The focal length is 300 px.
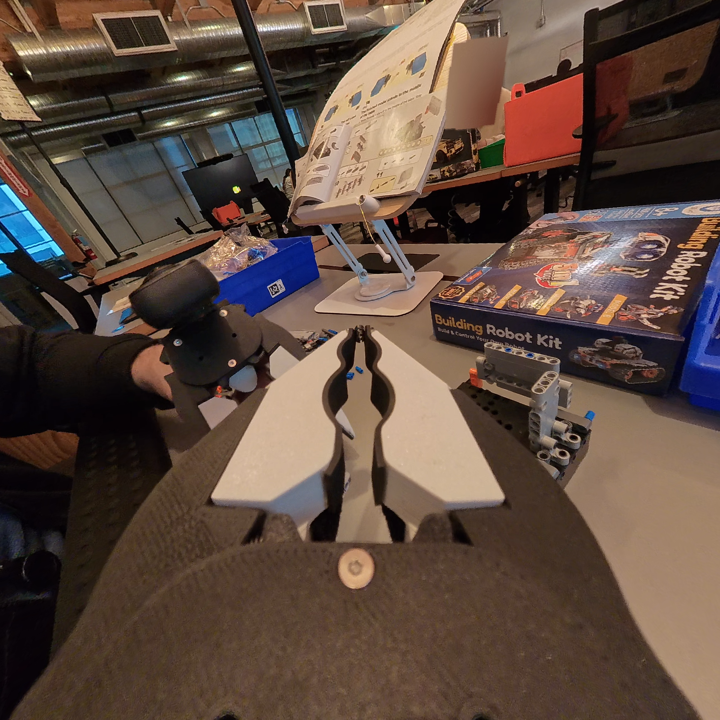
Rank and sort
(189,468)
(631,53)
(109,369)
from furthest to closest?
(631,53) > (109,369) > (189,468)

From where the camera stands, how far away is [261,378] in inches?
10.61

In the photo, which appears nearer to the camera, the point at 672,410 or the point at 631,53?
the point at 672,410

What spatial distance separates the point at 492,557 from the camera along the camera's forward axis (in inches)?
2.01

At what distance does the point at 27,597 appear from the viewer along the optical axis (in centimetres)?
23.9

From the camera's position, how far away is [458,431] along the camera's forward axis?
80 millimetres

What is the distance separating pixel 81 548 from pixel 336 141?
59.1 centimetres

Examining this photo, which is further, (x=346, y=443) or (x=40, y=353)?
(x=40, y=353)

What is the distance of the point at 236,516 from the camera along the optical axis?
6.1 centimetres

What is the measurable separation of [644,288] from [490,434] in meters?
0.30

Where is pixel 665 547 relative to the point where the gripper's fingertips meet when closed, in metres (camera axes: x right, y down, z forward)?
(0.172, 0.121, 0.018)

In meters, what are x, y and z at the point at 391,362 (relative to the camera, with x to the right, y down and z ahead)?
(0.011, 0.001, 0.107)

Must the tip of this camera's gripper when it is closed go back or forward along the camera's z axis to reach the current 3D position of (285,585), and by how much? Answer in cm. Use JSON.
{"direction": "back", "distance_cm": 10.5}

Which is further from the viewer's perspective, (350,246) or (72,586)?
(350,246)

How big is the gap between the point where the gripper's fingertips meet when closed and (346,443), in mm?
181

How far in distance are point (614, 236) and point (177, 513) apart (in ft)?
1.60

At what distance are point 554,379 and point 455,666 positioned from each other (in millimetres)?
183

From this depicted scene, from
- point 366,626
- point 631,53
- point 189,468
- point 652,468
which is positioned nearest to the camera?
point 366,626

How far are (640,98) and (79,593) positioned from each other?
1533 millimetres

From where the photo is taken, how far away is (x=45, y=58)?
10.178 ft

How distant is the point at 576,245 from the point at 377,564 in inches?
17.83

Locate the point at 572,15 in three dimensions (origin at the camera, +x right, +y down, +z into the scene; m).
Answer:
(3.339, -5.429, 4.756)

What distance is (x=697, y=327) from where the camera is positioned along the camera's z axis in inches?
7.65

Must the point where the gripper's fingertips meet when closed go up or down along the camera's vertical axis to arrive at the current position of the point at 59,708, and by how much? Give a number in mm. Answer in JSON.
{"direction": "down", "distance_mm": 60}

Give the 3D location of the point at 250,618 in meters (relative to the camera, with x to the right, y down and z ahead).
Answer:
(-0.016, 0.038, 0.044)

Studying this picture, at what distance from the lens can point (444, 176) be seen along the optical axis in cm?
187.7

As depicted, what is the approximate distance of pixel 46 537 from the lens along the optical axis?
29.8 cm
